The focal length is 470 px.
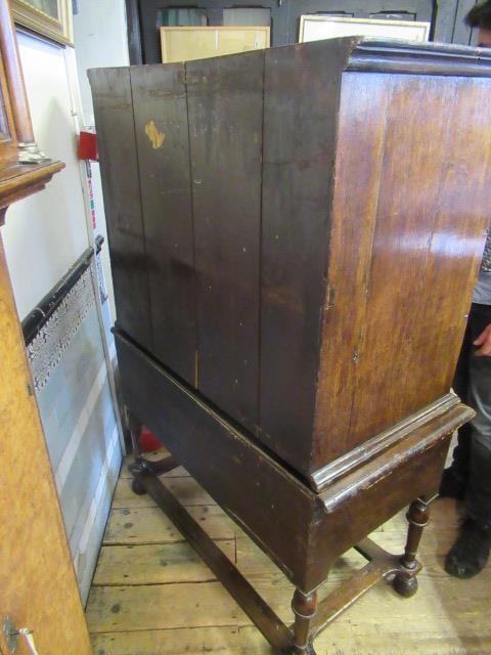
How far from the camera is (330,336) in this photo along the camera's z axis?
0.66 meters

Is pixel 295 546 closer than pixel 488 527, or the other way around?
pixel 295 546

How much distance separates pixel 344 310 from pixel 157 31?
162 centimetres

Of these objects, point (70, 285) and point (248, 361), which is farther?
point (70, 285)

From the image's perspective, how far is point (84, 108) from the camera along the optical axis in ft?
4.72

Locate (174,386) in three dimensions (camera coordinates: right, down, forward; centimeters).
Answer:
(-16, 13, 106)

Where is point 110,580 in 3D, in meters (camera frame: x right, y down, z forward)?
(-0.38, 0.71, 1.31)

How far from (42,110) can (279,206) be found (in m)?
0.69

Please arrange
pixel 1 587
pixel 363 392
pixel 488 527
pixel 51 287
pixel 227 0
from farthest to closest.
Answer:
pixel 227 0 > pixel 488 527 > pixel 51 287 > pixel 363 392 > pixel 1 587

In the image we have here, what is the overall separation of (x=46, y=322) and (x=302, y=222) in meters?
0.65

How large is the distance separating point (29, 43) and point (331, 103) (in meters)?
0.77

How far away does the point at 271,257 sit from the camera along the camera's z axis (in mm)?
682

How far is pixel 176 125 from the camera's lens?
2.58 feet

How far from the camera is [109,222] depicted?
3.66ft

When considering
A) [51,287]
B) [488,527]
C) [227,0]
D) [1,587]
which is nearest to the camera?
[1,587]

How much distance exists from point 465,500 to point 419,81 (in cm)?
129

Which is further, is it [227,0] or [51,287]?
[227,0]

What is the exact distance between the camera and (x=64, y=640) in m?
0.70

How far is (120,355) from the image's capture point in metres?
1.28

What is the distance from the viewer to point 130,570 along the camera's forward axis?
1.34 m

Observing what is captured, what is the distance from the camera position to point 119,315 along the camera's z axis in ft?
4.06

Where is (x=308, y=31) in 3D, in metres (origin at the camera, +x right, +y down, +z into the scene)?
(0.24, -1.14, 1.80)

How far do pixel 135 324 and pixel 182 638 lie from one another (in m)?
0.80
